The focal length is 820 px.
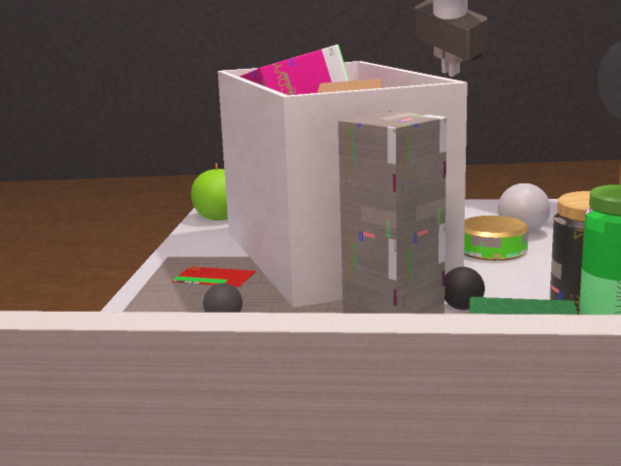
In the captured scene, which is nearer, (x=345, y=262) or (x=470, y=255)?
(x=345, y=262)

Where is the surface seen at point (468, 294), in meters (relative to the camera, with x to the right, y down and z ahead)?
(0.157, 0.061, 0.819)

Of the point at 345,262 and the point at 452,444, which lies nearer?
the point at 452,444

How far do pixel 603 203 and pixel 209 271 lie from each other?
0.466 metres

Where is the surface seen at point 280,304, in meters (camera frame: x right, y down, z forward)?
(-0.031, 0.076, 0.875)

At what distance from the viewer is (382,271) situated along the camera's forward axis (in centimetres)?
77.9

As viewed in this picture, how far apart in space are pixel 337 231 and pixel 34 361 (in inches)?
20.80

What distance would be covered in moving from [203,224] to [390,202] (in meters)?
0.487

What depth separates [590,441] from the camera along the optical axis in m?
0.337

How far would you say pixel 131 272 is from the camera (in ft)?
9.398

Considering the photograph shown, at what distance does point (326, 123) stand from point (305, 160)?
42 mm

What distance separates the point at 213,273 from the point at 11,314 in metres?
0.609

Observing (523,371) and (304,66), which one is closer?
(523,371)

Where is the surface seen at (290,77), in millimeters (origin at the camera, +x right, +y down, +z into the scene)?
(-24, -190, 1003)

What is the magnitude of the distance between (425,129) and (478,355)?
450 mm

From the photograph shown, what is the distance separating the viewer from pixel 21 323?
355 mm

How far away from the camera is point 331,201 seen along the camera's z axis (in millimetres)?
847

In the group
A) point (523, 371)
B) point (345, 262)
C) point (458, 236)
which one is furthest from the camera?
point (458, 236)

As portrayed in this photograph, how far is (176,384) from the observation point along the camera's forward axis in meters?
0.349

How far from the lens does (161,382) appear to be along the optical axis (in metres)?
0.350

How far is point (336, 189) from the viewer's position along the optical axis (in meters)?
0.845

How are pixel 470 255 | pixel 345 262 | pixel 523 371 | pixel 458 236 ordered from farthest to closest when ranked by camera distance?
pixel 470 255 → pixel 458 236 → pixel 345 262 → pixel 523 371

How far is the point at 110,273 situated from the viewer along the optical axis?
9.392 feet
